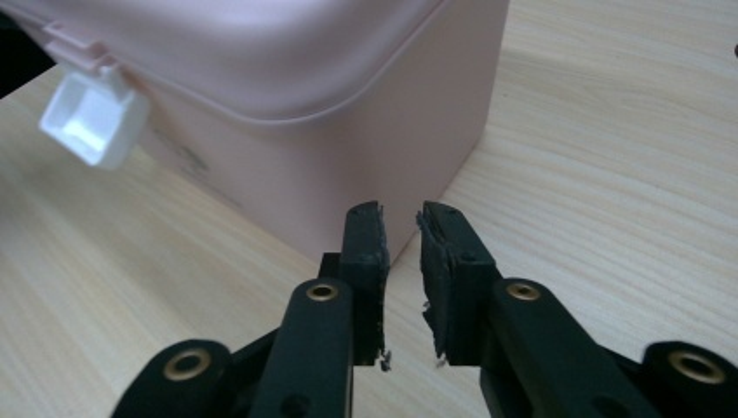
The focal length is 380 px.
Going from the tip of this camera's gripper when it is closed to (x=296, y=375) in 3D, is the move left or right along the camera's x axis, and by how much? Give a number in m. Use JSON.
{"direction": "left", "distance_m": 0.019}

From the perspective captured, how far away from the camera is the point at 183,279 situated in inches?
8.77

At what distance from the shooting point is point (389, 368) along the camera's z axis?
17.2cm

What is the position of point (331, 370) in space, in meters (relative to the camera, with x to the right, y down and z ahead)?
(-0.005, 0.023, 0.054)

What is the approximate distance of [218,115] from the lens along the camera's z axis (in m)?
0.118

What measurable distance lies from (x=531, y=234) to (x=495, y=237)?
0.065 ft

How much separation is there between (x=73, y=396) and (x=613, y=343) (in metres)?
0.268

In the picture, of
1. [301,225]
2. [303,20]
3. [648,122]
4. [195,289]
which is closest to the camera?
[303,20]

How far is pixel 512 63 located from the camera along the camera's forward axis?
28.5 cm

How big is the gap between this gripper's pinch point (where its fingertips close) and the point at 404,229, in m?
0.086

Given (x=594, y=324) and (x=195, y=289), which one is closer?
(x=594, y=324)

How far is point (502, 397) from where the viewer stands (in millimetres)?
68

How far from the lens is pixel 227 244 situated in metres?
0.232

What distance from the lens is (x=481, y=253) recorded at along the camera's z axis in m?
0.080

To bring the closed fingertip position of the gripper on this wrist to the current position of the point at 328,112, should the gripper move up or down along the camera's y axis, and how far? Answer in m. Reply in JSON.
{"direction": "up", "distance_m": 0.029}

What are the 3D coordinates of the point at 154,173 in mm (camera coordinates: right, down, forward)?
(-156, -27, 275)

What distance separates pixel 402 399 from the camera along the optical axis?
0.565 feet

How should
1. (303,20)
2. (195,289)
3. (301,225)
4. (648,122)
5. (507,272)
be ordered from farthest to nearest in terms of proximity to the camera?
1. (648,122)
2. (195,289)
3. (507,272)
4. (301,225)
5. (303,20)

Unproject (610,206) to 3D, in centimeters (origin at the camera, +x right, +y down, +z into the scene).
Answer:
(13.6, -0.2, 21.0)

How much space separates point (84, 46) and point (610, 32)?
1.106ft

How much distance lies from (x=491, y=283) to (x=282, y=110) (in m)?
0.056

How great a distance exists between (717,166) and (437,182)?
6.40 inches

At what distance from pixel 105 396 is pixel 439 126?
21.5 centimetres

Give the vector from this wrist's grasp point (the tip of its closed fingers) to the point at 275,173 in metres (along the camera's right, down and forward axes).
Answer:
(-0.042, -0.021, 0.024)

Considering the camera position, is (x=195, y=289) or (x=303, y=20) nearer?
(x=303, y=20)

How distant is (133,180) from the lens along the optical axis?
0.899 ft
